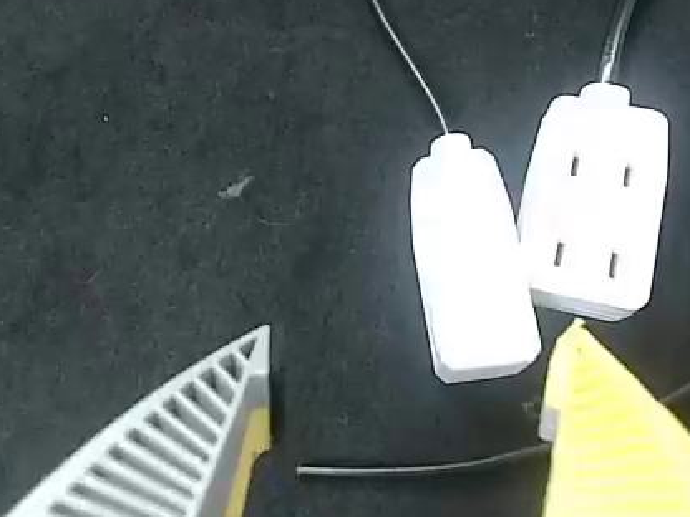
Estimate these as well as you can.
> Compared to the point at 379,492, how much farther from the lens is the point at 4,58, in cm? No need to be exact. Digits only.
3
